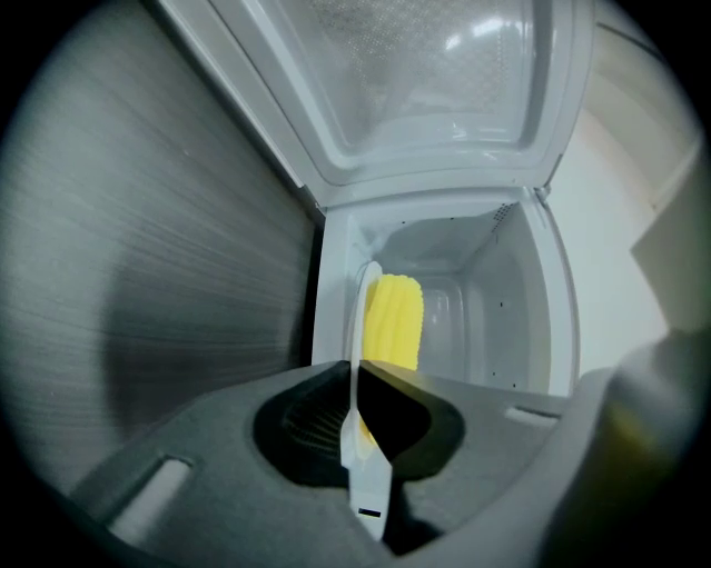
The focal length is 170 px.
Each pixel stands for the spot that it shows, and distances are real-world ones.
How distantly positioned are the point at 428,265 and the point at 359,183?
25.1 centimetres

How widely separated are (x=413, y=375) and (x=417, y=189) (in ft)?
0.48

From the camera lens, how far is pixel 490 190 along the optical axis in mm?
118

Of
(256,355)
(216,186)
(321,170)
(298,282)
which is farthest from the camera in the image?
(298,282)

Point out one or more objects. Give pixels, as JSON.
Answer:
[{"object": "plate", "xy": [358, 332]}]

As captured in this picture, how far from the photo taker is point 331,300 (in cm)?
15.0

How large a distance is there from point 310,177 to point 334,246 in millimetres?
68

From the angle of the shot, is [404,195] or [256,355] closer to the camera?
[256,355]

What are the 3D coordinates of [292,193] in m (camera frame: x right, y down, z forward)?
(-0.060, -0.086, 0.143)

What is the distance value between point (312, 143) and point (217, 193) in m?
0.08

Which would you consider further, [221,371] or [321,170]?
[321,170]

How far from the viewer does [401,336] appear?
0.13m

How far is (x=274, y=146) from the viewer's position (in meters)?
0.10

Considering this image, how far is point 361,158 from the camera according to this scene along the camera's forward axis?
0.12 m

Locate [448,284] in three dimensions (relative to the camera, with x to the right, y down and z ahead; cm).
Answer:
(21.3, 0.0, 35.5)

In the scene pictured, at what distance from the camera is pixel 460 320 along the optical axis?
13.14 inches

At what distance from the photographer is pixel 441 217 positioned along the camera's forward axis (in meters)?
0.16

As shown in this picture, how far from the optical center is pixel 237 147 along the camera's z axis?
8.2 centimetres
